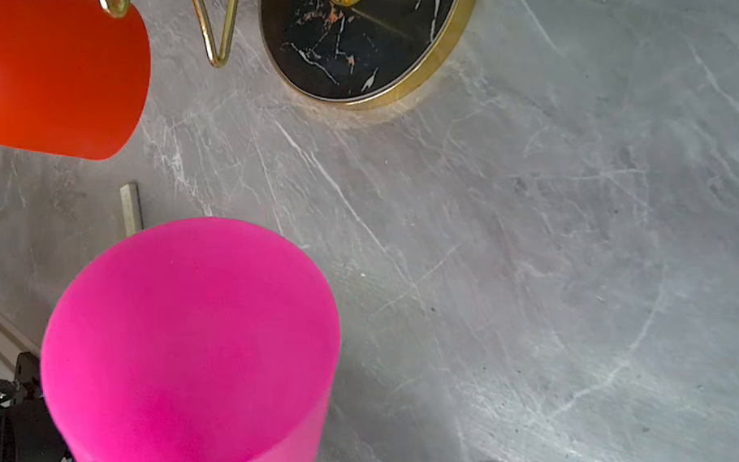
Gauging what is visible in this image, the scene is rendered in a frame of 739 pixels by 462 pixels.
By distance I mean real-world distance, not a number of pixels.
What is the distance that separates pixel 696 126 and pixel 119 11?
0.868 ft

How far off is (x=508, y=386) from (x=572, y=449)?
0.039 meters

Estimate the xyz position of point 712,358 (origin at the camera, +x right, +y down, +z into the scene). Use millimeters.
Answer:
(152, 52, 278)

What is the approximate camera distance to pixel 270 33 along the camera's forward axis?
0.372m

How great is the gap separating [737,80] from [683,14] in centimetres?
3.8

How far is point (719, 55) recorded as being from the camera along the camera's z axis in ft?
0.890

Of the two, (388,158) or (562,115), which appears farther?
(388,158)

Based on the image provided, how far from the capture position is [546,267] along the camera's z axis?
31.0 cm

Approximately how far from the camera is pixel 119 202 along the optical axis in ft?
1.613

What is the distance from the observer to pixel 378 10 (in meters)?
0.331

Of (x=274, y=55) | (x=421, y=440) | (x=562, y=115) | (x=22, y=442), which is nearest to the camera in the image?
(x=562, y=115)

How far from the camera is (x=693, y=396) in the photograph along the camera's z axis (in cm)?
28.2

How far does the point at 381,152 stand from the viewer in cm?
35.5

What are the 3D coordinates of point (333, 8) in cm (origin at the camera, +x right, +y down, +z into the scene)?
(-2.5, -13.6, 34.7)

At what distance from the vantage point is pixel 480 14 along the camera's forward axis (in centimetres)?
32.2

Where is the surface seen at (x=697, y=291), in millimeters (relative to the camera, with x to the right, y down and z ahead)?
(148, 24, 279)

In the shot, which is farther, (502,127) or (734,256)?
(502,127)

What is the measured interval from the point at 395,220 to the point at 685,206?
0.150 meters

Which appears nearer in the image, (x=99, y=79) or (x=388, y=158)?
(x=99, y=79)

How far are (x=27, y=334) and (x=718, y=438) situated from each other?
2.025 feet

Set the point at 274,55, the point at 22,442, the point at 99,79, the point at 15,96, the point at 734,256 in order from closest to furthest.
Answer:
the point at 15,96 < the point at 99,79 < the point at 734,256 < the point at 274,55 < the point at 22,442

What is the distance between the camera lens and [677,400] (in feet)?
0.934

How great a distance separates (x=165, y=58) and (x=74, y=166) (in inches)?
6.48
